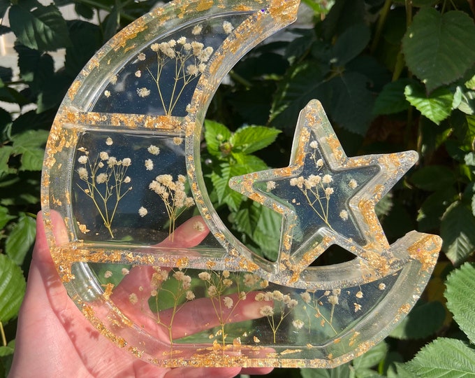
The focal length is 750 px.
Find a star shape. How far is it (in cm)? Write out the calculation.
Position in the image: (327, 197)
Edges: (290, 156), (388, 268)
Apparent size = √((388 − 290)² + (268 − 156)²) = 149 px
True size ≈ 9.3 cm
Distance = focal length × true size / apparent size = 750 × 9.3 / 149 = 46.8 cm
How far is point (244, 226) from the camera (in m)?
0.56
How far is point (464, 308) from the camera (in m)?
0.51
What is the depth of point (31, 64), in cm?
60.5
